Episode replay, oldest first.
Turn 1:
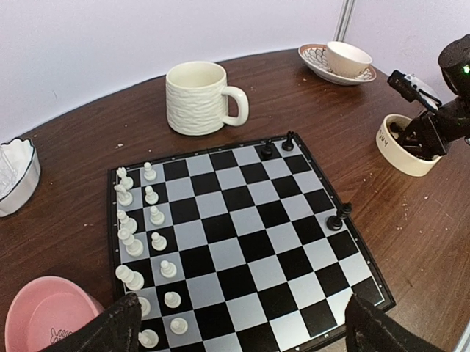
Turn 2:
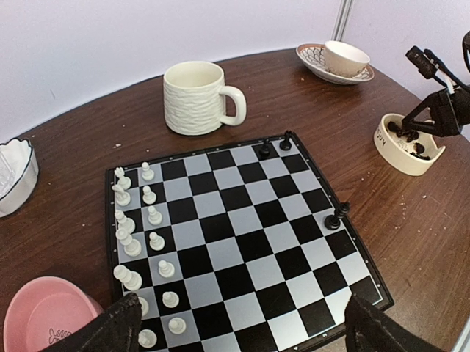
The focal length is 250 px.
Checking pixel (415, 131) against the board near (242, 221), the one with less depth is the board near (242, 221).
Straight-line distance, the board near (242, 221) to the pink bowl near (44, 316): 10 in.
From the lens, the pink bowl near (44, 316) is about 7 in away.
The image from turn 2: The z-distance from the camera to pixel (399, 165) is 14 in.
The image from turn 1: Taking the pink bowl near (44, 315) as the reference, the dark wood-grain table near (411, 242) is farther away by 4 in.
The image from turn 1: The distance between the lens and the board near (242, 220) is 11 in.
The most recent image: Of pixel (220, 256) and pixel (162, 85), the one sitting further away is pixel (162, 85).
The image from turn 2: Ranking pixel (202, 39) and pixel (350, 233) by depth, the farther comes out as pixel (202, 39).
